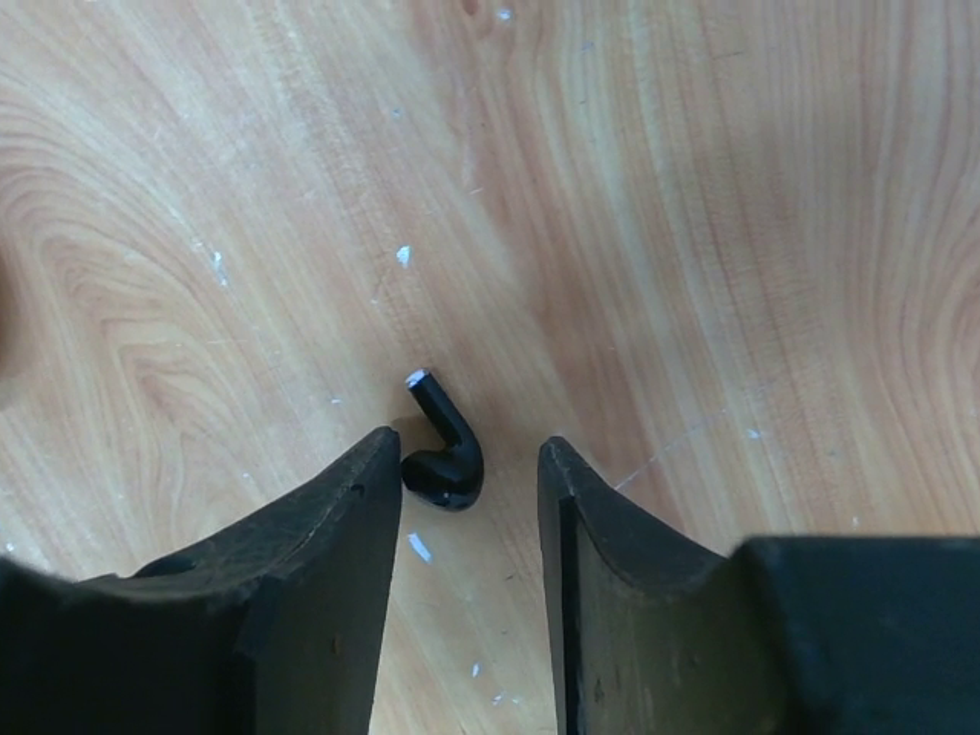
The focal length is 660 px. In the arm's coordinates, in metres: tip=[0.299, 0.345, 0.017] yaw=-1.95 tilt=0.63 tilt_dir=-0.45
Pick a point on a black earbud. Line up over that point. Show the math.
Black earbud: at (440, 473)
Where the gripper would land: (467, 441)
Error right in the image ≈ -0.007 m
Error up in the image ≈ -0.007 m
Image right, in the arm's axes = (cos(yaw), sin(yaw)) = (cos(-1.95), sin(-1.95)) = (-0.370, -0.929)
Image up, in the arm's axes = (-sin(yaw), cos(yaw)) = (0.929, -0.370)
Move = error right · image right + error up · image up = -0.007 · (-0.370, -0.929) + (-0.007) · (0.929, -0.370) = (-0.004, 0.009) m
Target = tip + move = (0.299, 0.345) + (-0.004, 0.009) = (0.295, 0.354) m
Distance to move = √((-0.004)² + 0.009²) = 0.010 m
Lined up already (within 0.02 m)? 0.010 < 0.02, so yes
